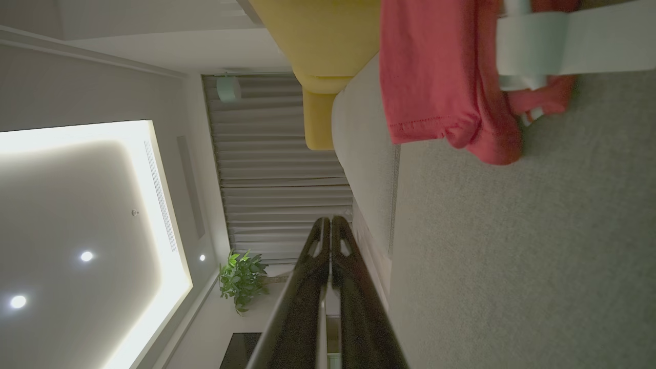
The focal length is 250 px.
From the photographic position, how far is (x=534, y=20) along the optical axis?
0.10 m

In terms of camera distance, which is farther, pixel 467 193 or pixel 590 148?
pixel 467 193

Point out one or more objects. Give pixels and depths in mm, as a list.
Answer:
- white strip [590, 40]: 96 mm

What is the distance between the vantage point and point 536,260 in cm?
13.6

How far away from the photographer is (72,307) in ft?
6.35

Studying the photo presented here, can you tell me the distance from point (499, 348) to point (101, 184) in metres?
3.04

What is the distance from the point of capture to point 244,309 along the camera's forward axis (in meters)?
3.33

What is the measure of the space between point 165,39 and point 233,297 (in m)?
3.05

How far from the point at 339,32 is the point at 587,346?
69.9 cm

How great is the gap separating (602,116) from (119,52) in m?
2.85

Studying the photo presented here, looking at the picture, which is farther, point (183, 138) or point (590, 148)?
point (183, 138)

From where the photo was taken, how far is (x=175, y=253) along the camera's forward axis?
3.27 m

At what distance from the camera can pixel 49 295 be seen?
1.77 metres

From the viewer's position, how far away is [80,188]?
2.05 metres

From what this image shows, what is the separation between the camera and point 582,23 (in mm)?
97

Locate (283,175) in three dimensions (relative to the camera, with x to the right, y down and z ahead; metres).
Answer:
(-0.679, -0.451, 3.820)

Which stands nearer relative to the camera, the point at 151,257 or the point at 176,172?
the point at 151,257

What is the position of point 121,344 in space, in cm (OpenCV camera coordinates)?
(-205.2, 138.4, 241.3)
